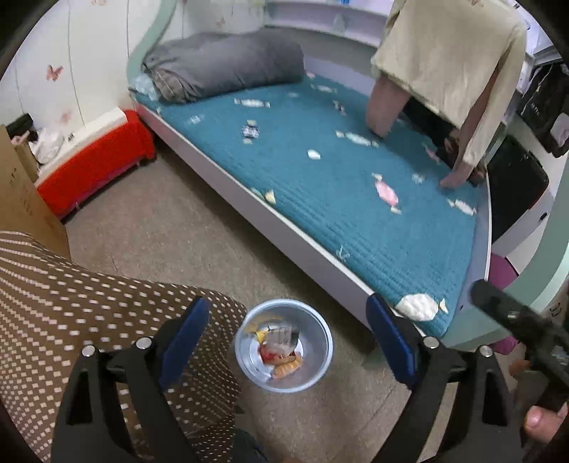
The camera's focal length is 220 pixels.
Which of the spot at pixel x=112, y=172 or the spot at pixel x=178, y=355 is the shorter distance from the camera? The spot at pixel x=178, y=355.
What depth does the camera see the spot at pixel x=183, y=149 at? 0.751 metres.
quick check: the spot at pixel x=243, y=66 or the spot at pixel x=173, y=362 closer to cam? The spot at pixel x=173, y=362.
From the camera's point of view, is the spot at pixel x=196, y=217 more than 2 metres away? No.
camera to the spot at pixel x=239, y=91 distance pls 0.944 metres.
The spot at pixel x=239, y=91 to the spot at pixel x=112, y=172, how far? 0.875 metres.
